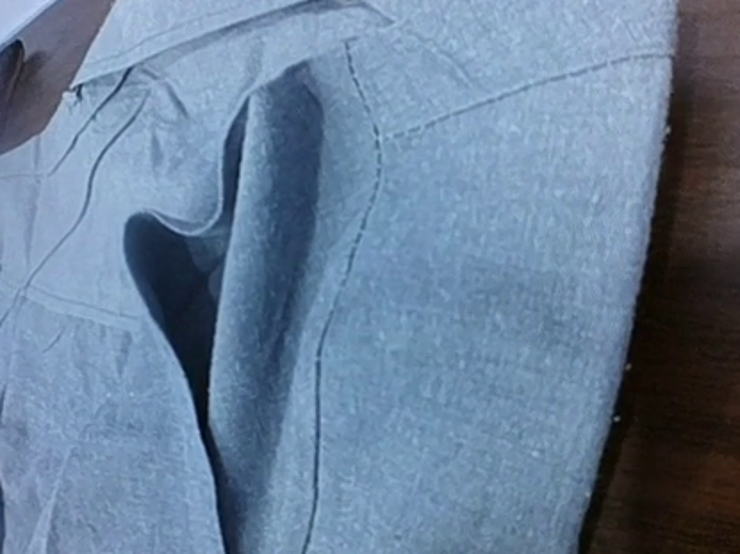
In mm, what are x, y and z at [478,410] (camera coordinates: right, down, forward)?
(18, 22, 99)

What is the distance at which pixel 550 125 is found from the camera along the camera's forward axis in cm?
9.2

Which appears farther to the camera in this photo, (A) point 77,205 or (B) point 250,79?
(A) point 77,205

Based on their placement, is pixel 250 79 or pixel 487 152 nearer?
pixel 487 152

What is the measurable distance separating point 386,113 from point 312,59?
0.03 m

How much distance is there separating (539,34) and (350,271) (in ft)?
0.19

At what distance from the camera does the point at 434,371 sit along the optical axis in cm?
10.5

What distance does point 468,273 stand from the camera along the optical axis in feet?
0.34

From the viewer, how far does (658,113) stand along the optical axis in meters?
0.08

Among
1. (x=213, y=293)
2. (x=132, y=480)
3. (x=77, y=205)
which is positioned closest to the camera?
(x=213, y=293)

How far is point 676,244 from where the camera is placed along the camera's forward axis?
0.311ft

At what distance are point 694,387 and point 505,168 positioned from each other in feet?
0.16

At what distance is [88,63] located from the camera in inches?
8.31

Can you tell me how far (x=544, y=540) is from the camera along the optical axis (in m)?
0.09

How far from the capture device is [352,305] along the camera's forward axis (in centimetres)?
11.9

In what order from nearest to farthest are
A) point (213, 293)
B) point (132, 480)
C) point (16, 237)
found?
point (213, 293) → point (132, 480) → point (16, 237)

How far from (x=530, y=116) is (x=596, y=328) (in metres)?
0.04

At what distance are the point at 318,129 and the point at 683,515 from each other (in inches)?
4.04

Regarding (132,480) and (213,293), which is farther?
(132,480)

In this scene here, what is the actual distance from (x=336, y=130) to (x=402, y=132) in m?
0.02

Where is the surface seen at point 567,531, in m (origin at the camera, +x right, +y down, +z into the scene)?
(0.031, 0.041, 0.087)

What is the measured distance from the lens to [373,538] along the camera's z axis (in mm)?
108

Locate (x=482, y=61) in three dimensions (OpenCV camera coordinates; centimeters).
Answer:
(1.9, -3.8, 10.1)
